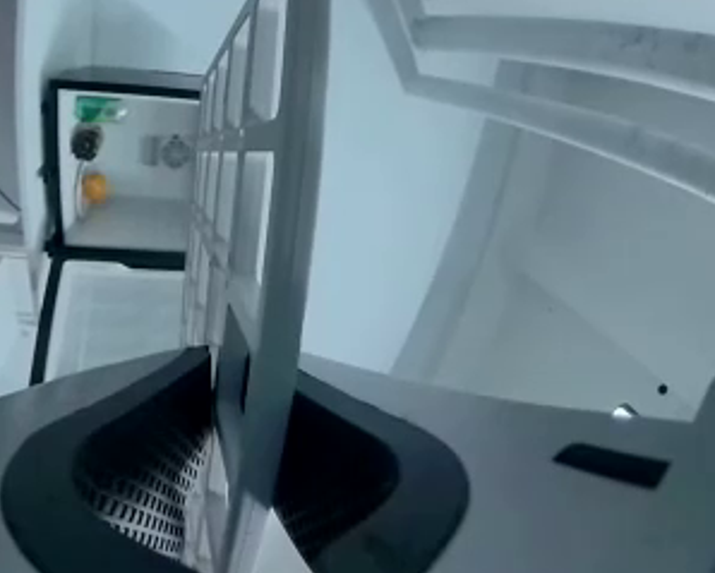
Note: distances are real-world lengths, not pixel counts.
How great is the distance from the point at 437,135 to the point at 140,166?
4.772 ft

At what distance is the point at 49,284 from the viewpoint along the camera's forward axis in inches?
24.54

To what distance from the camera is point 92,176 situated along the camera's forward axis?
72.3 centimetres

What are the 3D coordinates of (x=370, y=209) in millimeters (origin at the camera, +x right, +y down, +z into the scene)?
(74, -373, 1833)

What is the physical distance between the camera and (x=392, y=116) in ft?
5.22

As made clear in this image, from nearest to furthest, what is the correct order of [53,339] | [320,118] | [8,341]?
[320,118], [53,339], [8,341]

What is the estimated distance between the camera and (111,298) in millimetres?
709

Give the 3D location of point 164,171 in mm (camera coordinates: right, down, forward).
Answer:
(-548, -316, 905)

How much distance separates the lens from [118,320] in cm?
69.8

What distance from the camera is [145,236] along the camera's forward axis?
0.81 meters

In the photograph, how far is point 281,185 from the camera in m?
0.07

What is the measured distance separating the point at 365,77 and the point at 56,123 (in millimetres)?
1266

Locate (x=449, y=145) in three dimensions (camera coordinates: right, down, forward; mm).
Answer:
(510, -700, 1859)

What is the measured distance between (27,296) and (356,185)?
5.108 feet

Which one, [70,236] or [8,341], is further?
[8,341]

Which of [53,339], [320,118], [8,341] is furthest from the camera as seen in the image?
[8,341]

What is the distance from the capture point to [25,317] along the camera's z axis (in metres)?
1.16

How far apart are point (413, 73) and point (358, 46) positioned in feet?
1.05

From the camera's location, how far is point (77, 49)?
65.0 centimetres

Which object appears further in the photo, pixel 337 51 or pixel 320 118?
pixel 337 51

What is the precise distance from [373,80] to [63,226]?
4.441 feet

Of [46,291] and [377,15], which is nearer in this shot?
[46,291]

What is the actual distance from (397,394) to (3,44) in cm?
143.0
